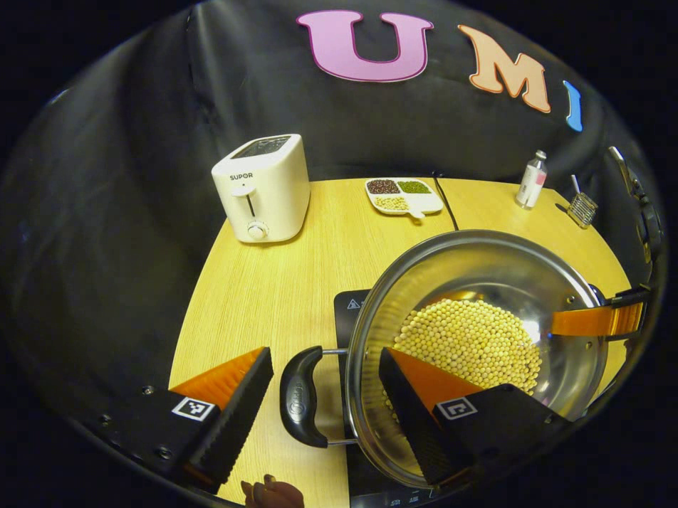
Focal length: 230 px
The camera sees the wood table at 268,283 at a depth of 32.9 centimeters.
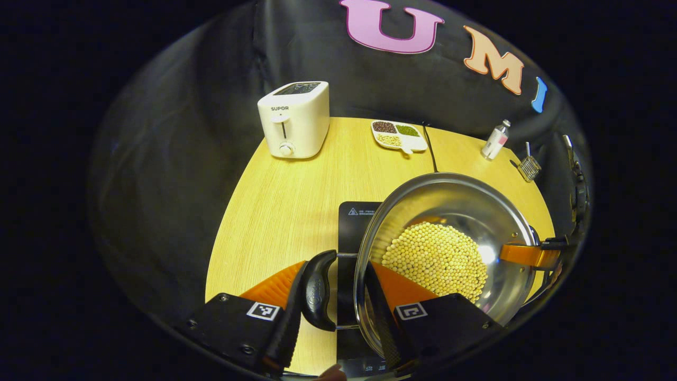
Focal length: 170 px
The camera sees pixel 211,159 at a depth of 31.9 centimeters.
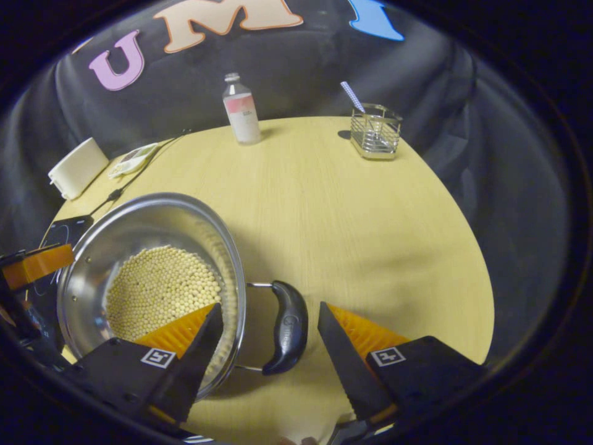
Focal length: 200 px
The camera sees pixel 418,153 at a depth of 60.2 centimeters.
